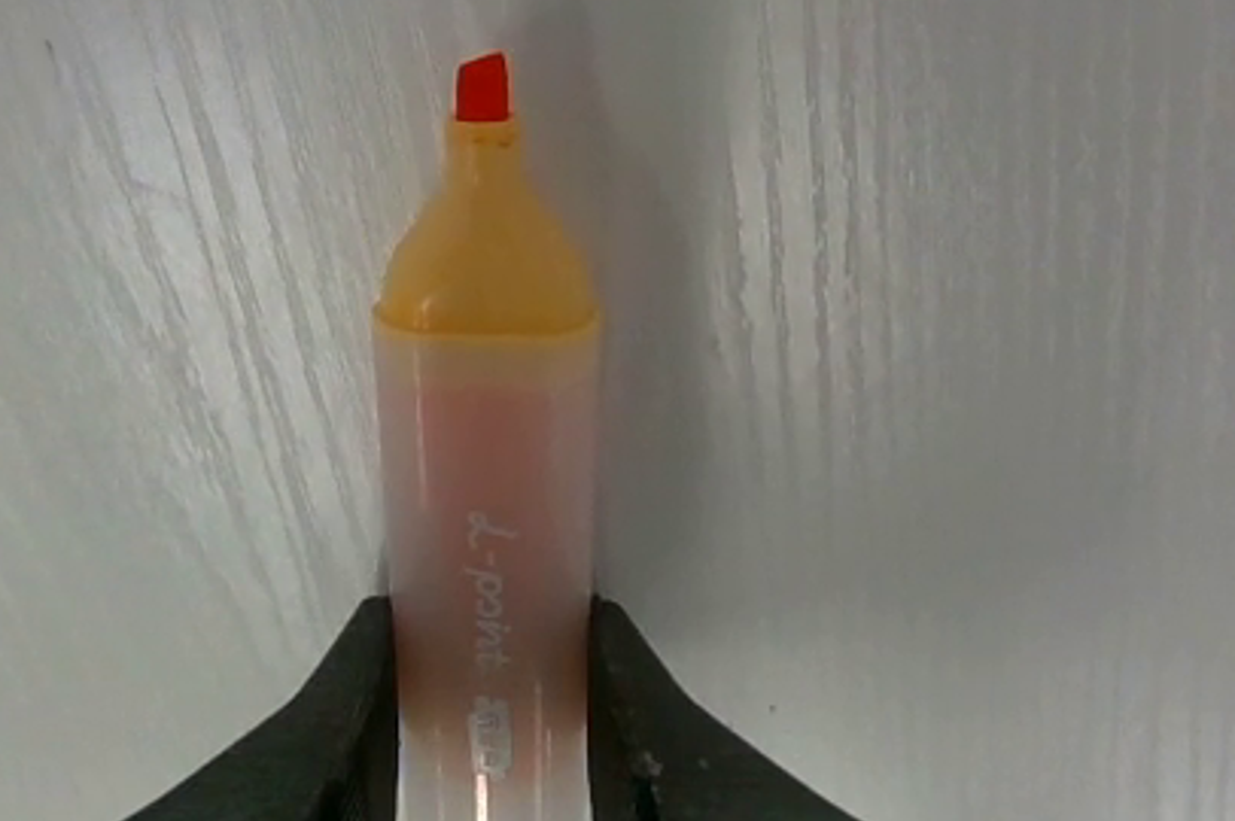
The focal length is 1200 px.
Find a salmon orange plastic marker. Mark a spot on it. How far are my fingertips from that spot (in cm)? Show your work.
Where the fingertips would meet: pixel (493, 632), depth: about 14.9 cm
Salmon orange plastic marker: pixel (485, 317), depth: about 11.7 cm
Forward = object depth - fingertip depth = 11.7 - 14.9 = -3.2 cm
Right of the fingertips: about 0.0 cm
Down from the fingertips: about -3.5 cm
Total distance = sqrt(forward^2 + right^2 + down^2) = sqrt((-3.2)^2 + 0.0^2 + (-3.5)^2) = 4.7 cm
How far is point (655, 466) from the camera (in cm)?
14.2
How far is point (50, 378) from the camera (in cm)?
14.0
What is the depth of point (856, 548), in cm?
14.6
